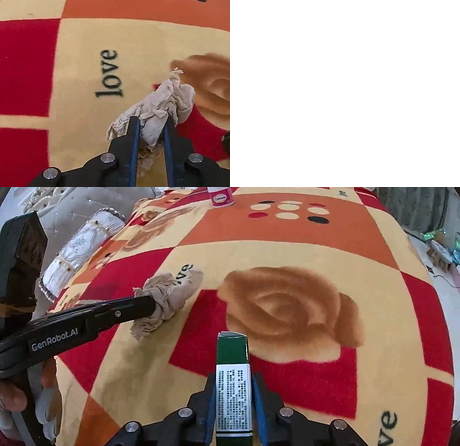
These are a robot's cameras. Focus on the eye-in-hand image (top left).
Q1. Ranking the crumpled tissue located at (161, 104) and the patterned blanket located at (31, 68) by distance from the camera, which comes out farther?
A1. The patterned blanket, it's more distant.

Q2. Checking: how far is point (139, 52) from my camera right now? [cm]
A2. Roughly 19.9 centimetres.

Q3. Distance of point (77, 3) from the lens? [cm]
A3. I'd estimate 22.6 centimetres.

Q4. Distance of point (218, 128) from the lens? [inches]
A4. Somewhere near 6.5 inches.

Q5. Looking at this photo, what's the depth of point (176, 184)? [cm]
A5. It's about 6.4 centimetres away.

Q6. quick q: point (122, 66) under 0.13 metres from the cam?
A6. no

